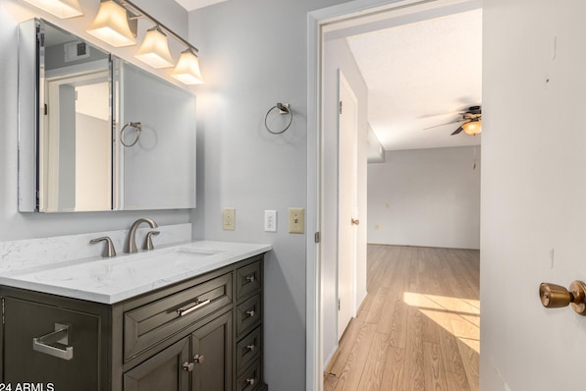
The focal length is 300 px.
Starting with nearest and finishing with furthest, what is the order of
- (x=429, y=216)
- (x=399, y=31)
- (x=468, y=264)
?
(x=399, y=31) → (x=468, y=264) → (x=429, y=216)

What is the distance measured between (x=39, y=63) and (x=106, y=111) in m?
0.28

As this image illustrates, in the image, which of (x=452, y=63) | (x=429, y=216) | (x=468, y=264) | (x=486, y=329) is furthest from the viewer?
(x=429, y=216)

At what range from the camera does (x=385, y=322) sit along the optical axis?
2719mm

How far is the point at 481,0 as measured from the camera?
1461 mm

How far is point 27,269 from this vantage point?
1.09m

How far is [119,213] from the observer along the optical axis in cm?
146

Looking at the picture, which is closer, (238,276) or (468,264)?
(238,276)

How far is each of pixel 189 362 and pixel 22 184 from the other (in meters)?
0.89

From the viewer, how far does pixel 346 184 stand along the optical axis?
2596 millimetres

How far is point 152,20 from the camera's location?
1.52 m

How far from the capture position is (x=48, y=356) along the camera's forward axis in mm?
940

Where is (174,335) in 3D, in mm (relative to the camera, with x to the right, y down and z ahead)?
(-413, 487, 1048)

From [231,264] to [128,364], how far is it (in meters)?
0.54

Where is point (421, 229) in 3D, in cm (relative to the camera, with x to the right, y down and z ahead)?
(310, 82, 715)

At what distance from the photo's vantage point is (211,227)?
70.8 inches

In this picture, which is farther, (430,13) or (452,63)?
(452,63)

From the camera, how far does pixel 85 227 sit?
1309 millimetres

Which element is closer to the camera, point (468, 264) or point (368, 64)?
point (368, 64)

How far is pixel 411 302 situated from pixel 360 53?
2591mm

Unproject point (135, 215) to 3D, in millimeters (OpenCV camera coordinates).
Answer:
(-799, 103, 1539)

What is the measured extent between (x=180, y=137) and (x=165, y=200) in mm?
376

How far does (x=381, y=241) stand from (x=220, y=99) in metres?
6.60
